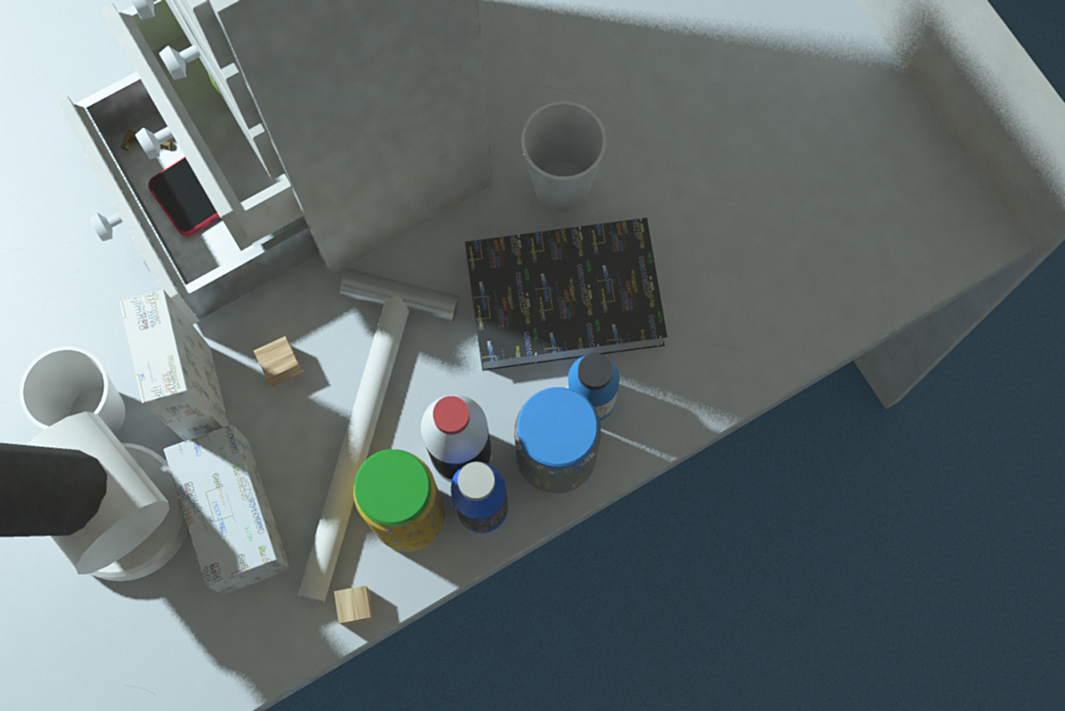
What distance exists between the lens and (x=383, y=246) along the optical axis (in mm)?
1399

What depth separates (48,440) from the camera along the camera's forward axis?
1.184 m

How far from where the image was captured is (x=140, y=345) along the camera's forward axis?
119.1 cm

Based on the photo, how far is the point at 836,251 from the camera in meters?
1.395

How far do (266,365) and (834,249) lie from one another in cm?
55.1

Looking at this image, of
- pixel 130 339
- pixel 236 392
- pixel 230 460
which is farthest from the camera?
pixel 236 392

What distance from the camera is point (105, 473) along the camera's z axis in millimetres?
1181

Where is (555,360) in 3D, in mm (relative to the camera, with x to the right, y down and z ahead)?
(22, 5, 1368)

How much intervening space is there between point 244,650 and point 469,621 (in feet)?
2.195

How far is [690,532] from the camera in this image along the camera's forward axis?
196.8 centimetres

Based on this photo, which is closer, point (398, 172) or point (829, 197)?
point (398, 172)

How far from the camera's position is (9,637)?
130.2cm

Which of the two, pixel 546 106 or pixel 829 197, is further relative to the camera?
pixel 829 197

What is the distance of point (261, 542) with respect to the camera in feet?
4.105

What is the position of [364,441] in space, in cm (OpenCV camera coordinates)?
(-15.4, 7.9, 132.4)

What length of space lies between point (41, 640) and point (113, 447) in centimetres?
22.2

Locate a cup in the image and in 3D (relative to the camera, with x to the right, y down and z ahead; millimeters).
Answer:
[69, 389], at (-428, 31, 1338)

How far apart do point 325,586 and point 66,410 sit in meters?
0.298
